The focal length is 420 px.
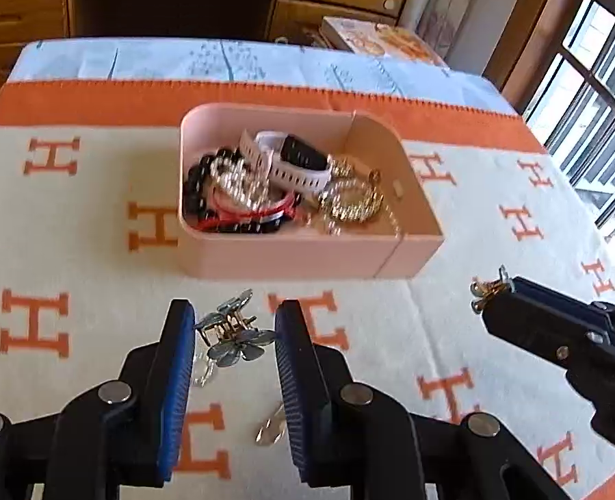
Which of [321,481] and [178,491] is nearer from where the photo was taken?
[321,481]

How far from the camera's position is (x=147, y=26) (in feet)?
3.19

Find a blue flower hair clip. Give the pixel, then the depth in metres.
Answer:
[231, 333], 0.129 metres

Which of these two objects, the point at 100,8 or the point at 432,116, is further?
the point at 100,8

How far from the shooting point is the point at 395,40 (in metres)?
0.82

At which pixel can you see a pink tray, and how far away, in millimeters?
(409, 254), 286 millimeters

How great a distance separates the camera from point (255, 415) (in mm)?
227

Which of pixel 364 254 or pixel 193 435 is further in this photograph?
pixel 364 254

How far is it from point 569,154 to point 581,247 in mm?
574

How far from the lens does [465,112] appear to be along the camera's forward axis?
0.50 meters

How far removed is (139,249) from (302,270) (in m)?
0.11

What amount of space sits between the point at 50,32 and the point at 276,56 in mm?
725

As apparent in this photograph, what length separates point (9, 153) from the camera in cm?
27.5

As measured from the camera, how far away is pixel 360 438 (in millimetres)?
76

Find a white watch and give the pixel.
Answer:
[296,161]

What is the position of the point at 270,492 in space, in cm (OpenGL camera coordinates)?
(-1.4, -13.3, -20.4)

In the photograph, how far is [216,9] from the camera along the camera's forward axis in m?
0.94

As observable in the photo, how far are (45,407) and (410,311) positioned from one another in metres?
0.25

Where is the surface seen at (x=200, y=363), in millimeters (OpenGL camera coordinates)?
(-60, -67, -235)

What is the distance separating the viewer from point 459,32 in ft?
3.19
